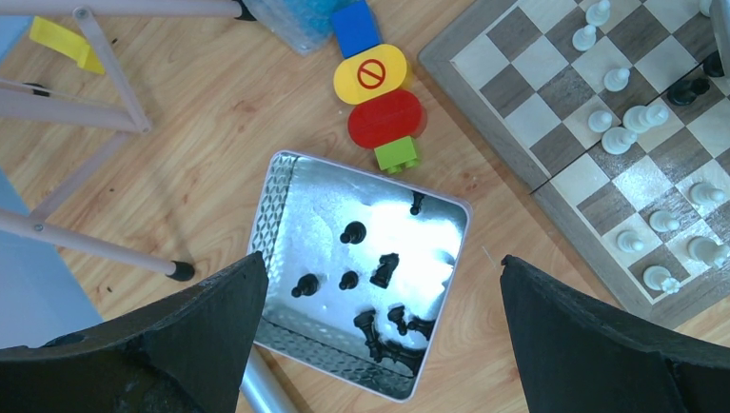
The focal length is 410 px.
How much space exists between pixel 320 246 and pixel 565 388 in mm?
310

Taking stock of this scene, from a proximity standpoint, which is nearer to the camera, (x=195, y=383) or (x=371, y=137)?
(x=195, y=383)

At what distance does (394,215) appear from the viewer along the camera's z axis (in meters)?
0.367

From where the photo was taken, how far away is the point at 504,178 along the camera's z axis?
1.119 feet

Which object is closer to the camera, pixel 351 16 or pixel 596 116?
pixel 596 116

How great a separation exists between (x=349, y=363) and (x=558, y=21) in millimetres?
329

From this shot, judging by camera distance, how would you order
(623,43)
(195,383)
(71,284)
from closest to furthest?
(195,383) < (623,43) < (71,284)

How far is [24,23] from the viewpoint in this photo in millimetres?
480

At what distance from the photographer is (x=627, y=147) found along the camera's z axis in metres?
0.286

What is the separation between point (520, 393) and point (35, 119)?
44.4cm

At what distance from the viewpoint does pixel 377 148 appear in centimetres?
33.9

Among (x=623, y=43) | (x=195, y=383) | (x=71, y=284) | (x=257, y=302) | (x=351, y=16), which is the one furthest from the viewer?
(x=71, y=284)

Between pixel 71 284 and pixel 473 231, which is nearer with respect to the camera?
pixel 473 231

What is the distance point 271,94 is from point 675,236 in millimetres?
357

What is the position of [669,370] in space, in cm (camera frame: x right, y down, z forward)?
(4.7, 2.5, 6.0)

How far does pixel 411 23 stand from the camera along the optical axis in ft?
1.166

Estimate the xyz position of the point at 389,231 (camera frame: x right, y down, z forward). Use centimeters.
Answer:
(2.3, 2.3, 37.0)

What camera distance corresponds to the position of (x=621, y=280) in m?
0.297

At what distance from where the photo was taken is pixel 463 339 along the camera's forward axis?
359 millimetres

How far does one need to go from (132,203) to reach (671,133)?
0.501 metres

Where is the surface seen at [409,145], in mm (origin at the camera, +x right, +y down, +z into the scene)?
(36, -49, 332)

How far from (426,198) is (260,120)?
0.178 meters

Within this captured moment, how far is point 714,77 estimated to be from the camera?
0.272 meters
